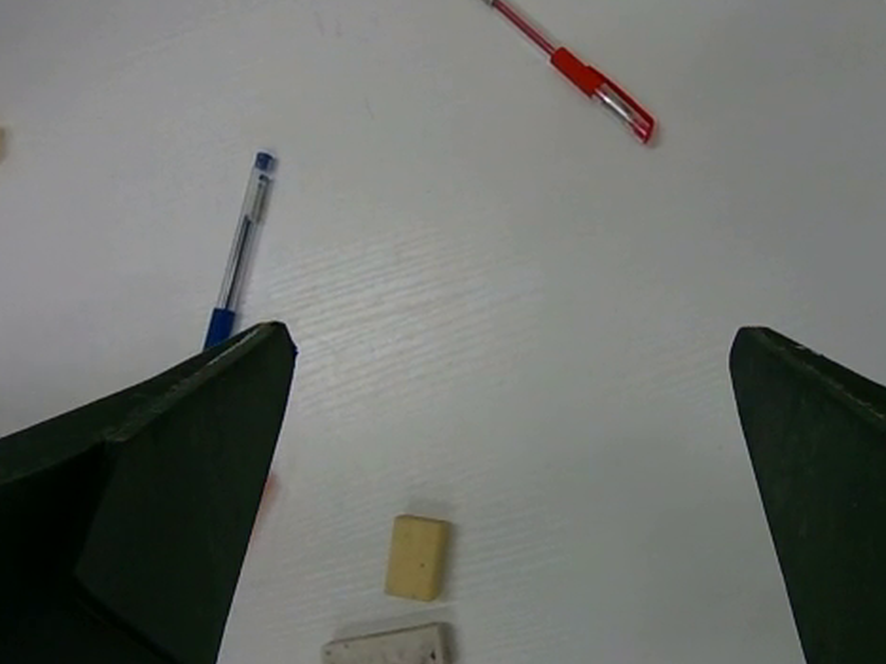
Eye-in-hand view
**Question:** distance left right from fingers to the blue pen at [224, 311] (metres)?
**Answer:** Left 0.142 metres.

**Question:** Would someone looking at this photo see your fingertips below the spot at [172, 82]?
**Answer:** Yes.

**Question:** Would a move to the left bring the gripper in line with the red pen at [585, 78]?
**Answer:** No.

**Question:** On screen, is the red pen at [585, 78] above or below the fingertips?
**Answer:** Above.

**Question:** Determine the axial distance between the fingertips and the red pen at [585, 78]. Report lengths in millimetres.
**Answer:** About 215 millimetres.

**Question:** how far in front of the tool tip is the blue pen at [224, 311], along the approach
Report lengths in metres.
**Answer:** About 0.133 metres.

